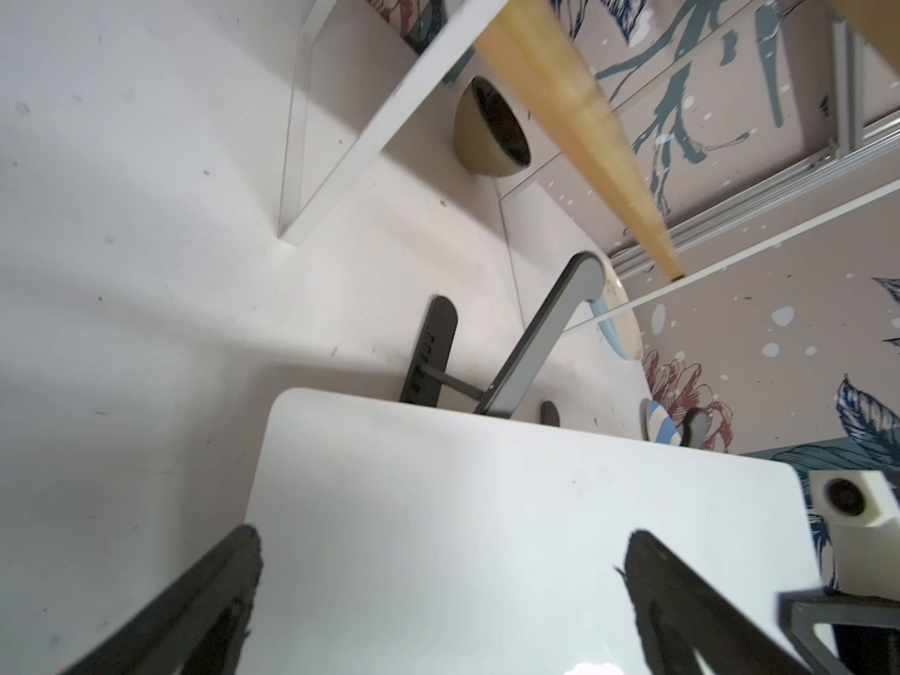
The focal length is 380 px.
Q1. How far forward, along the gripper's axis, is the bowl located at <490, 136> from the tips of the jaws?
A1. In the gripper's forward direction, the gap from the tips to the bowl located at <490, 136> measures 15.5 in.

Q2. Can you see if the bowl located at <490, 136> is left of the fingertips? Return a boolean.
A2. False

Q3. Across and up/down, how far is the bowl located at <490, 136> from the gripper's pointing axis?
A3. The sideways and vertical offset from the gripper's axis to the bowl located at <490, 136> is 1.9 in right and 3.1 in up.

